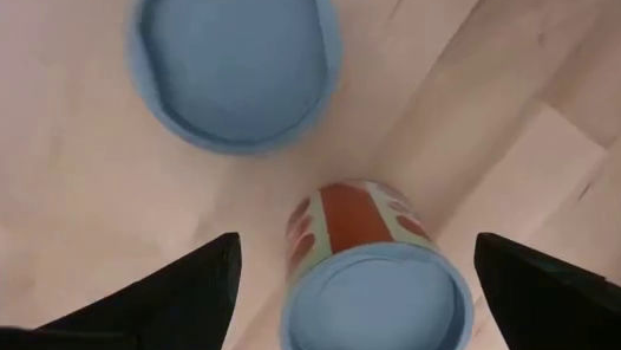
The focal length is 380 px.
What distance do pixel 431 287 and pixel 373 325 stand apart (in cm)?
2.2

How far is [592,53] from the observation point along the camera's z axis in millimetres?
152

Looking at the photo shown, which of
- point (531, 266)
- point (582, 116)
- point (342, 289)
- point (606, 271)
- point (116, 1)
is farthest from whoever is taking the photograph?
point (606, 271)

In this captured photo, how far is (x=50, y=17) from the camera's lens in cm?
14.1

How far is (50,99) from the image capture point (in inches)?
5.87

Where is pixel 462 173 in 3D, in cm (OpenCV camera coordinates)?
(6.7, -0.1, 16.4)

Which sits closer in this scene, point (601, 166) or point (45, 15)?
point (45, 15)

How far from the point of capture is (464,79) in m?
0.153

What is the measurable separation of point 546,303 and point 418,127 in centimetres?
9.5

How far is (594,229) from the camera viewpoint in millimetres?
178

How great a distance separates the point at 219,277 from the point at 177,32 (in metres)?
0.077

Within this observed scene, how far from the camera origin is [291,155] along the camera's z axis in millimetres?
160

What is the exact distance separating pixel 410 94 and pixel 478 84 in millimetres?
29

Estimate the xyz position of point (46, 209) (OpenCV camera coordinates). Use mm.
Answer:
(-109, 14, 162)

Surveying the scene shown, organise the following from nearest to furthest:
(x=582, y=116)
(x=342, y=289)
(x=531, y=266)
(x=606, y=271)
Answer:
1. (x=531, y=266)
2. (x=342, y=289)
3. (x=582, y=116)
4. (x=606, y=271)

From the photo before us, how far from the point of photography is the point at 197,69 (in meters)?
0.124

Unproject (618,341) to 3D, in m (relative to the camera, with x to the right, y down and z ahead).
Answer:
(0.050, 0.027, 0.058)

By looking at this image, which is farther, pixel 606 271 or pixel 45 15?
pixel 606 271

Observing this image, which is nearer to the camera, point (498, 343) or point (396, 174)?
point (396, 174)

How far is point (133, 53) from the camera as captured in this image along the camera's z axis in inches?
4.54

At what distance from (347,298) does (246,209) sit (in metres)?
0.065

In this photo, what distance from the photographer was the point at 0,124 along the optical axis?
0.495ft
